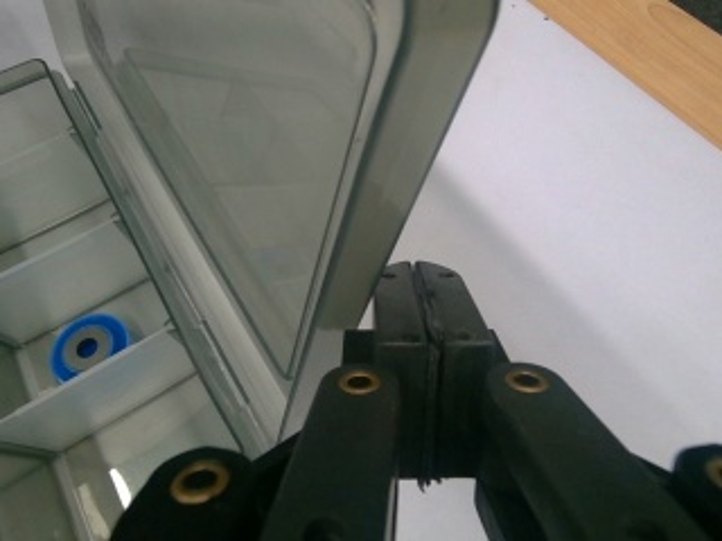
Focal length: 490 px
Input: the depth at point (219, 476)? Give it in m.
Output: ~0.057 m
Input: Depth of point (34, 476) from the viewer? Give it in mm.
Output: ~161 mm
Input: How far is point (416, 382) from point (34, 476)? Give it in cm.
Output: ~15.0 cm
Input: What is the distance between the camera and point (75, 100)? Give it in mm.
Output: ~200 mm
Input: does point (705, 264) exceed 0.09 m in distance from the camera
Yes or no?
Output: Yes
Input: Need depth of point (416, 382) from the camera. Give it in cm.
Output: ~7.9 cm
